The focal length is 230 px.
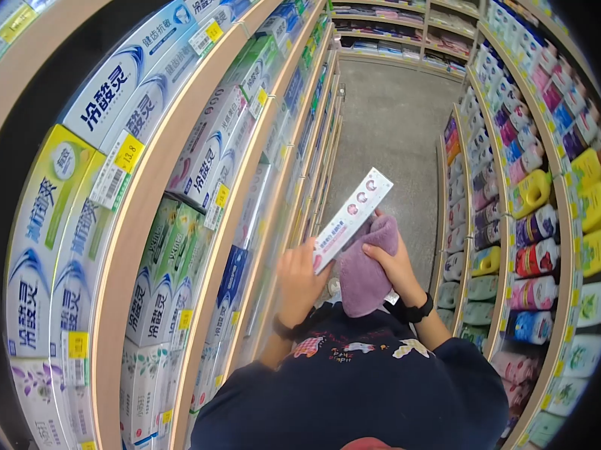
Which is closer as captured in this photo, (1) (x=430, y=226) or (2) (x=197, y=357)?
(2) (x=197, y=357)

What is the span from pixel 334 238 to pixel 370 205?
0.080m

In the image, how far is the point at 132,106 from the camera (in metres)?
0.172

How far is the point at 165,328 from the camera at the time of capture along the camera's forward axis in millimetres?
294

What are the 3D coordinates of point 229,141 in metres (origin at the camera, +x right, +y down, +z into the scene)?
(-0.123, -0.149, 0.374)

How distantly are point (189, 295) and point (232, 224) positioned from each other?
15.2 centimetres

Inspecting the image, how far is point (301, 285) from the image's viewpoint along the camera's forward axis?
0.371 metres

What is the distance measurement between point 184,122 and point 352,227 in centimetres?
29.2

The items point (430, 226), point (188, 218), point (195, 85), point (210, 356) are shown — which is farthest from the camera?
point (430, 226)

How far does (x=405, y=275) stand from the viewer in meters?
0.338

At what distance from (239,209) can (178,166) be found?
145mm

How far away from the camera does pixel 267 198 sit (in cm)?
57.7

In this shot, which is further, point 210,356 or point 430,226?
point 430,226

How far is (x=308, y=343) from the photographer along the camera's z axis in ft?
0.995

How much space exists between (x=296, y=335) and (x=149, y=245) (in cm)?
28.7

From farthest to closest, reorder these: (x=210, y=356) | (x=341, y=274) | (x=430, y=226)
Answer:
(x=430, y=226) > (x=210, y=356) > (x=341, y=274)

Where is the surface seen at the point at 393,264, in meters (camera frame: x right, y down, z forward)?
(0.150, 0.063, 0.343)

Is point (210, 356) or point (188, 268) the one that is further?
point (210, 356)

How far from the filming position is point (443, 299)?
1.130 meters

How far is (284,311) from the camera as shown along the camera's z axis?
14.79 inches

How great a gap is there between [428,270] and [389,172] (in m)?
0.752

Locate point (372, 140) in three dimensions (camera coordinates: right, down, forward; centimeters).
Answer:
(56.3, -64.0, 162.3)

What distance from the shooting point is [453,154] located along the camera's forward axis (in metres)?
1.309
